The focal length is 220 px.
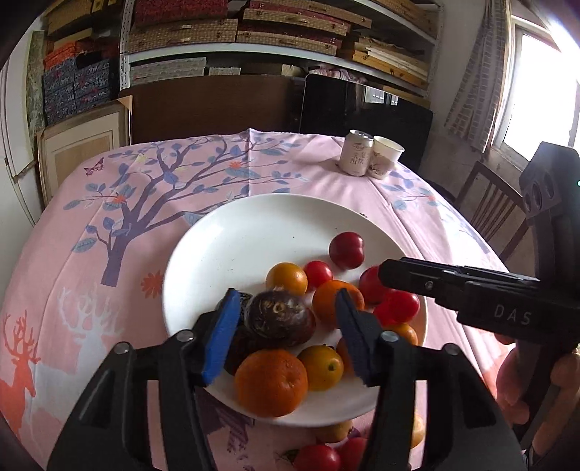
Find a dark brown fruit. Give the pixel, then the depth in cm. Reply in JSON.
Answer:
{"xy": [280, 317], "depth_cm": 14.8}

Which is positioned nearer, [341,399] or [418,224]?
[341,399]

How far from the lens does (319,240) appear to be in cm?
27.9

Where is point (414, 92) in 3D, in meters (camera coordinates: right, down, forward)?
(0.912, -1.043, 1.140)

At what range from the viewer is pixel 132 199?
0.298 m

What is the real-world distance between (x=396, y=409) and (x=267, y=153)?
0.490 meters

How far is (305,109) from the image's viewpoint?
3.226ft

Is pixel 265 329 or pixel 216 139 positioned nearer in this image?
pixel 265 329

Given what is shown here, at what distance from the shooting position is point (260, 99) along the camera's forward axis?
96.0 cm

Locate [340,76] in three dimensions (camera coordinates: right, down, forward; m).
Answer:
(0.308, -0.927, 1.001)

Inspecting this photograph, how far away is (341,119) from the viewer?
1.054 meters

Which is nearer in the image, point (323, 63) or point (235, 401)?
point (235, 401)

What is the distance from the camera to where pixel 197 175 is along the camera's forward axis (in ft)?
1.227

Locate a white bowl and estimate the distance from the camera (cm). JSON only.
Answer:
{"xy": [231, 238], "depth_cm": 24.4}

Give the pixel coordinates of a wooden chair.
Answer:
[489, 209]

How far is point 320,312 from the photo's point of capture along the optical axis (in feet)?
0.576

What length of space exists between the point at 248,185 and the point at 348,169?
222 millimetres

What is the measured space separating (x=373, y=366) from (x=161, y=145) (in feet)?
1.894

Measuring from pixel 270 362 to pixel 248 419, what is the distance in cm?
7.3

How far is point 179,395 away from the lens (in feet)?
0.151
